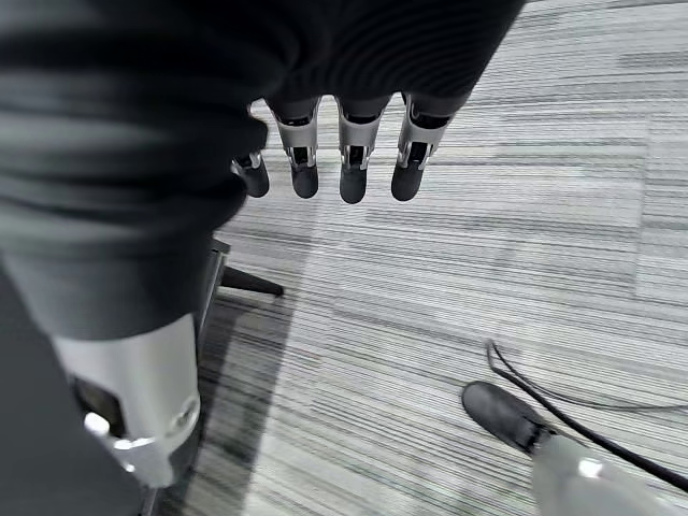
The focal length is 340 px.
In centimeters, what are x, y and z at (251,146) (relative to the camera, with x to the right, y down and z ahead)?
(-1.5, -2.6, 6.8)

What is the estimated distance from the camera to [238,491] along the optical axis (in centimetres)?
63.8

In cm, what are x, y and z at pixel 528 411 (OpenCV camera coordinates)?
(28.3, 19.1, 47.9)

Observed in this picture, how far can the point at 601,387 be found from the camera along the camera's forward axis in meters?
0.47

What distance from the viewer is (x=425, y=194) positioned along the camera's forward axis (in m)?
0.63

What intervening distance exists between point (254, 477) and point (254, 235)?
0.49m

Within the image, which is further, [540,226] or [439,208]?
[439,208]

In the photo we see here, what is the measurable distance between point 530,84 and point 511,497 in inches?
26.14

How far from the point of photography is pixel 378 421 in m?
0.57

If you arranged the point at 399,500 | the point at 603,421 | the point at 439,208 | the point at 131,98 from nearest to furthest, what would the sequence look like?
the point at 131,98, the point at 603,421, the point at 399,500, the point at 439,208

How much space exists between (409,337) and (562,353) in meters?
0.22

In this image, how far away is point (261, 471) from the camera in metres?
0.64

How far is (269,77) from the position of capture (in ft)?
0.20

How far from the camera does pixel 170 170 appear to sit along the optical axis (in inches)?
2.06

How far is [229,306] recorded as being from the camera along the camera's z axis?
0.73 meters

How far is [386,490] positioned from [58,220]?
24.64 inches

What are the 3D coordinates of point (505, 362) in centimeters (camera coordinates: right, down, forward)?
(27.3, 13.4, 52.0)

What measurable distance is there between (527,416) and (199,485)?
60.2 centimetres

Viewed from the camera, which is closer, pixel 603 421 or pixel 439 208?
pixel 603 421

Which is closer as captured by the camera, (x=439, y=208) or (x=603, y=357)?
(x=603, y=357)

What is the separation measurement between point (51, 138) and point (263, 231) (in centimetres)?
73.0

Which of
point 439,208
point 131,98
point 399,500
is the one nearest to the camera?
point 131,98

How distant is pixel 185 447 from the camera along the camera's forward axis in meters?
0.08
